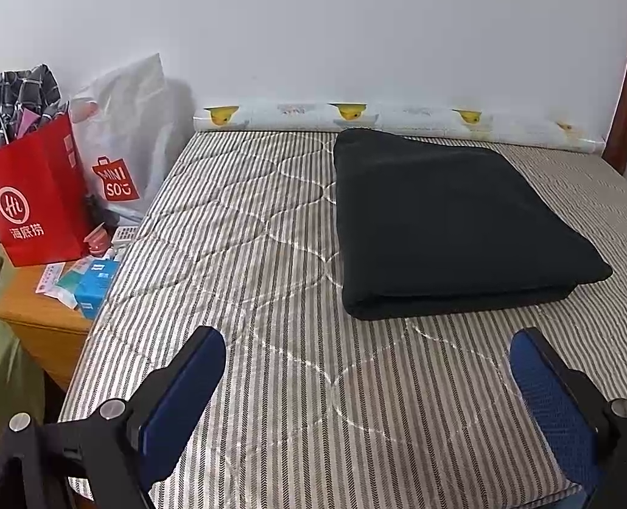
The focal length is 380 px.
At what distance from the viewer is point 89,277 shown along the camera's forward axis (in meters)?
0.55

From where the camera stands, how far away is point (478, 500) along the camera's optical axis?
0.712ft

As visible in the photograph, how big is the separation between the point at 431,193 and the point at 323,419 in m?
0.27

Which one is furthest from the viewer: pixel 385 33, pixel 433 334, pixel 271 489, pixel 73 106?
pixel 385 33

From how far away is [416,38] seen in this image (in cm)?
60.9

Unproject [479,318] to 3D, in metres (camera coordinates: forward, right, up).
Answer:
(0.349, 0.166, -0.068)

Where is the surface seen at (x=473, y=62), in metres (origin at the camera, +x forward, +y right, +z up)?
(0.630, 0.314, 0.388)

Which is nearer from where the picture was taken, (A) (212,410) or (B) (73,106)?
(A) (212,410)

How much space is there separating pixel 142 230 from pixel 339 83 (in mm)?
462

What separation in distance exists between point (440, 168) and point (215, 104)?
18.98 inches

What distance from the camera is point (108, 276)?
55.4 centimetres

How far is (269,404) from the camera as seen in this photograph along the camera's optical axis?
0.955 feet

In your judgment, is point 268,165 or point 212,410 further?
point 268,165

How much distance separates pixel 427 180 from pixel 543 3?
537mm

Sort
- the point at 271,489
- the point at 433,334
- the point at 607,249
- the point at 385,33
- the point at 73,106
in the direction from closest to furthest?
the point at 271,489
the point at 433,334
the point at 607,249
the point at 73,106
the point at 385,33

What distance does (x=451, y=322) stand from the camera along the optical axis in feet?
1.14

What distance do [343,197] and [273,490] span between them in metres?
0.31

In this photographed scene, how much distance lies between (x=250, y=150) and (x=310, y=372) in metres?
0.43

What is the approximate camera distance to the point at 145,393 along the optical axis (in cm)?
8.3

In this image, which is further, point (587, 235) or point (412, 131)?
point (412, 131)

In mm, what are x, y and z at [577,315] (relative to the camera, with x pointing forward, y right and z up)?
(340, 291, -75)

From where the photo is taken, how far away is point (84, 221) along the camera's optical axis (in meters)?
0.67

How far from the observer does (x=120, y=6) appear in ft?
1.83
